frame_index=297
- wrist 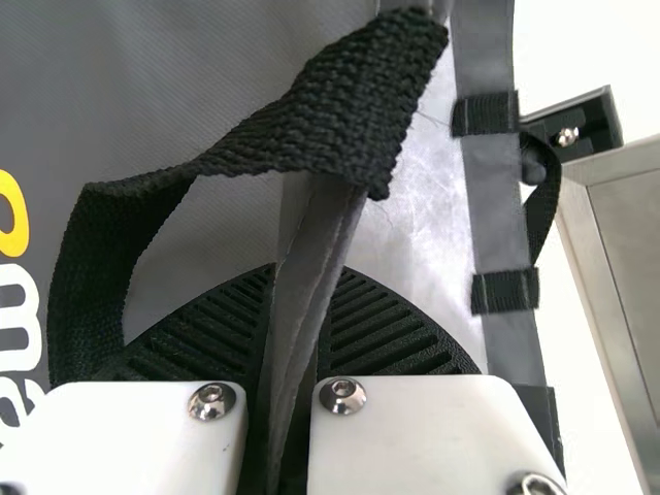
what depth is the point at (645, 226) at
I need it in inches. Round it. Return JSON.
{"answer_in": 16}
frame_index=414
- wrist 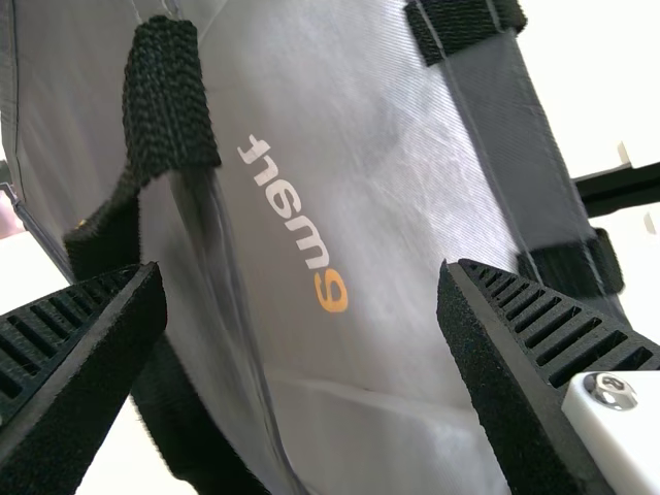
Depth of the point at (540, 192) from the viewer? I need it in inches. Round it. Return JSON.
{"answer_in": 6}
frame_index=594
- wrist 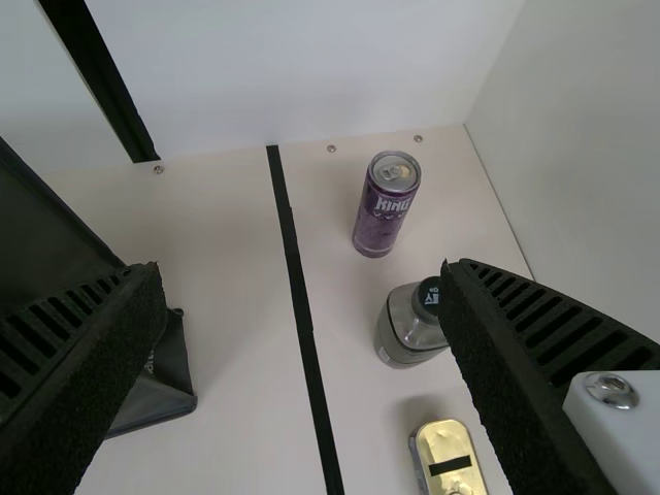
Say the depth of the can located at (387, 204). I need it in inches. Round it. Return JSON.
{"answer_in": 17}
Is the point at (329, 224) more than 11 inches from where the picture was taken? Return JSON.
{"answer": true}
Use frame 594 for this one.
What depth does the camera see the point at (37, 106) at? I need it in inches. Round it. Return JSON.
{"answer_in": 19}
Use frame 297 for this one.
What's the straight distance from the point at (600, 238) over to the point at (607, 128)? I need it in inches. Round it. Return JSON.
{"answer_in": 8}
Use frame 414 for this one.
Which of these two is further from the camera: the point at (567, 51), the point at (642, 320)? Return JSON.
{"answer": "point at (642, 320)"}
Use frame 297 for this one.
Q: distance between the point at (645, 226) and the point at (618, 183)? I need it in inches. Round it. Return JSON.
{"answer_in": 2}
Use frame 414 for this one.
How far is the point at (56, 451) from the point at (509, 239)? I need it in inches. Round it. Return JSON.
{"answer_in": 7}
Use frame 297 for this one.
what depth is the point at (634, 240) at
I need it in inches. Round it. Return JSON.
{"answer_in": 17}
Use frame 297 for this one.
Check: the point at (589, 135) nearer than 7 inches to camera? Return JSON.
{"answer": false}
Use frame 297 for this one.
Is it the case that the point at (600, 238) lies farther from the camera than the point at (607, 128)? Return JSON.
{"answer": true}
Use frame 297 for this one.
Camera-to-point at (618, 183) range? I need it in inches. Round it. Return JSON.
{"answer_in": 16}
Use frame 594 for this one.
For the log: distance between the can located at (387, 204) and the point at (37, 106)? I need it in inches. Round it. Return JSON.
{"answer_in": 17}
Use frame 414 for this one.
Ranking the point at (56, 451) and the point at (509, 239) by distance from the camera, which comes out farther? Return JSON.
{"answer": "point at (509, 239)"}
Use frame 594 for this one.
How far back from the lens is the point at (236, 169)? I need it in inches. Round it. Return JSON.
{"answer_in": 23}
